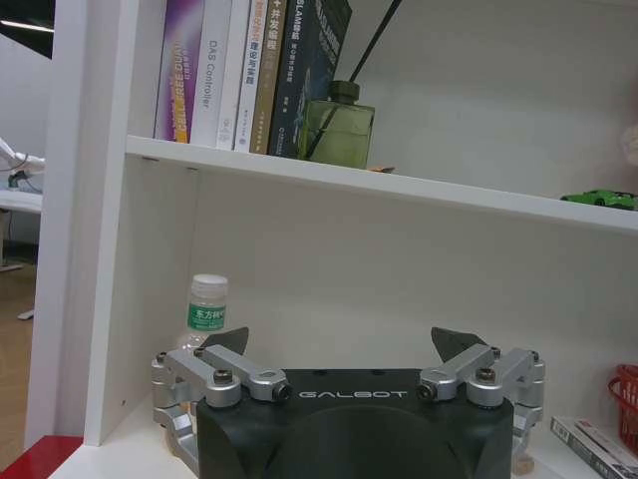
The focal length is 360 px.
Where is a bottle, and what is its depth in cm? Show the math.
Position in the image: (209, 288)
Edges: (189, 309), (226, 318)
Size in pixels = √((226 - 189)² + (318 - 309)²) = 38 px
Real size ≈ 4.0 cm
Distance = focal length · real size / size in pixels = 360 · 4.0 / 38 = 37.9 cm
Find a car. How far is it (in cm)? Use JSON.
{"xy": [621, 200], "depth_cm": 37.5}
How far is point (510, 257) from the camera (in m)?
0.558
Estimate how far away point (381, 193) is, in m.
0.373
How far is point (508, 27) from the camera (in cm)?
52.6
